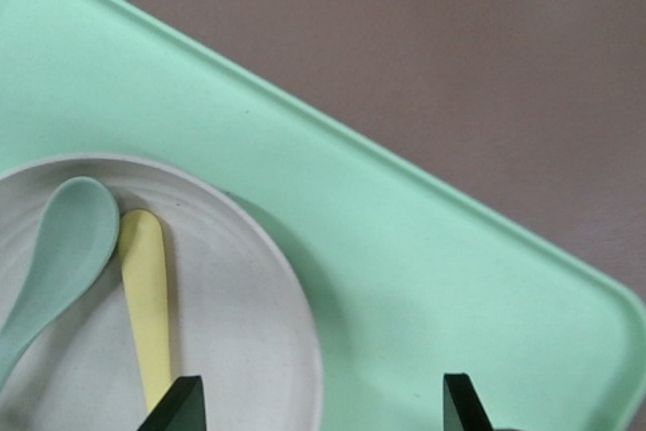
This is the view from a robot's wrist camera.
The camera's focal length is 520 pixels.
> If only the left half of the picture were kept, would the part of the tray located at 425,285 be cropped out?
yes
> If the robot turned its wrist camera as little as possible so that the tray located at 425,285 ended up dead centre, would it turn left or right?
right
